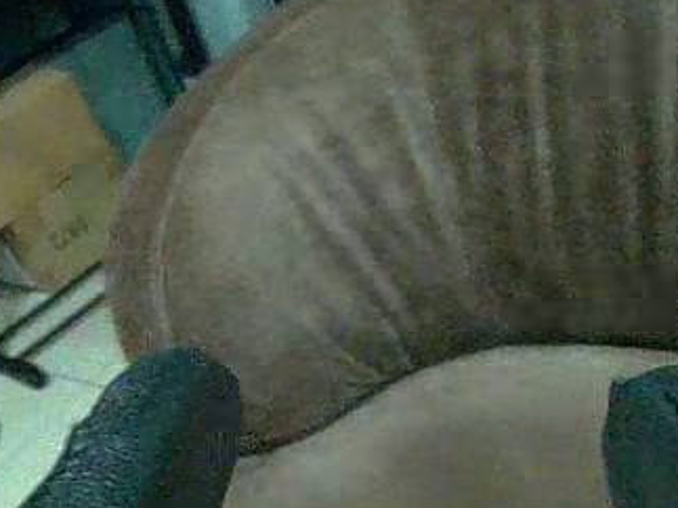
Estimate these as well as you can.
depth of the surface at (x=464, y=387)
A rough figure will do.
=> It's 29 inches away.
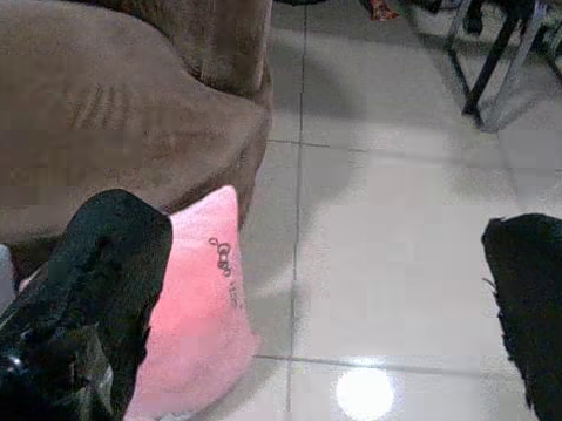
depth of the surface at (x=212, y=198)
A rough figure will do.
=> It's 25 inches away.
